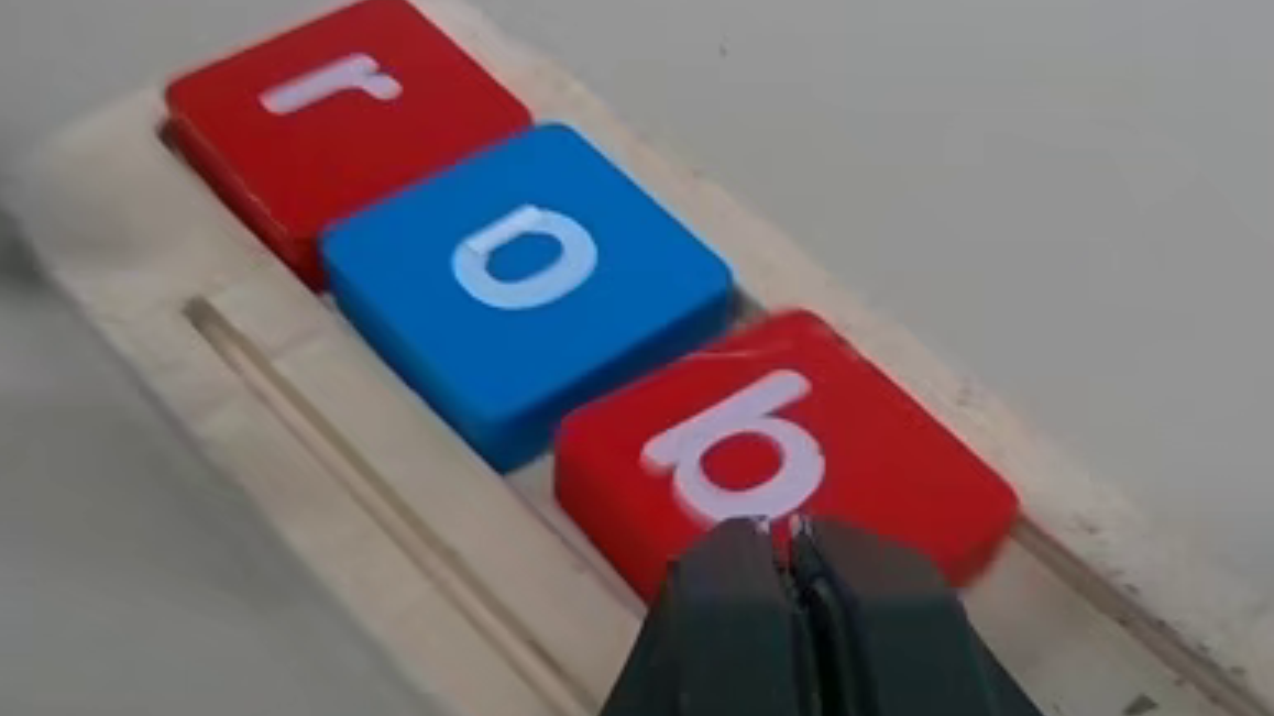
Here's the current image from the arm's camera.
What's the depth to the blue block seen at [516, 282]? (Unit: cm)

12.0 centimeters.

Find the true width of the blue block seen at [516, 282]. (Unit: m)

0.030 meters.

